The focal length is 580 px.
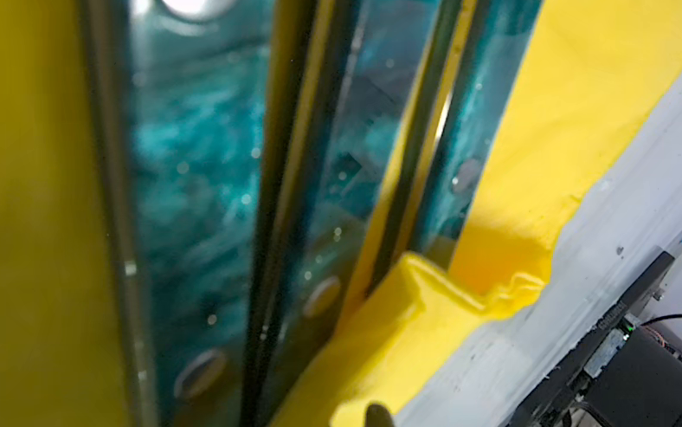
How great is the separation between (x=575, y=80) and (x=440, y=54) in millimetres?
58

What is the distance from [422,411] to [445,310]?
11.4 cm

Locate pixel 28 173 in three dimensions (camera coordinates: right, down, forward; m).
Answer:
(-0.026, -0.003, 0.049)

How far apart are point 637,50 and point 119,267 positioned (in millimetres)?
123

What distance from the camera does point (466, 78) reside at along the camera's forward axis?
0.250 feet

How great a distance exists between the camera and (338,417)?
0.098 meters

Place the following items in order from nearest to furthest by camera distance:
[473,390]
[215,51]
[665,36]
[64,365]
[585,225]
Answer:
1. [215,51]
2. [64,365]
3. [665,36]
4. [585,225]
5. [473,390]

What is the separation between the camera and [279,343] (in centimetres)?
7.8

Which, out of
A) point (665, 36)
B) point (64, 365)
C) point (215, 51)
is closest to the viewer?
point (215, 51)

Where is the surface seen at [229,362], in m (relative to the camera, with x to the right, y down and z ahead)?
(-0.013, 0.016, 0.074)

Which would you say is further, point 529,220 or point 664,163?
point 664,163

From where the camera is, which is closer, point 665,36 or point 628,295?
point 665,36

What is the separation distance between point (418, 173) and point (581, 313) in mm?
287

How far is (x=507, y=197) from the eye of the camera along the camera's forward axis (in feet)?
0.431

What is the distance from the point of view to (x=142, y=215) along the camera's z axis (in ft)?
0.159

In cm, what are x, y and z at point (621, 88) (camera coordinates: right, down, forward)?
(6.9, -2.9, 14.0)

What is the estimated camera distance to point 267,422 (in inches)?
3.60

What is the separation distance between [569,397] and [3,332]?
1.348 feet

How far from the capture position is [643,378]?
1.367 ft

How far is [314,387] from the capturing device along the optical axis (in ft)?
0.284

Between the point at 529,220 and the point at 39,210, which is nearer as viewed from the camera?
the point at 39,210

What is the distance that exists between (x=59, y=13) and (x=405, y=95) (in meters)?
0.033

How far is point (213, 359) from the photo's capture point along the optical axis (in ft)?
0.232
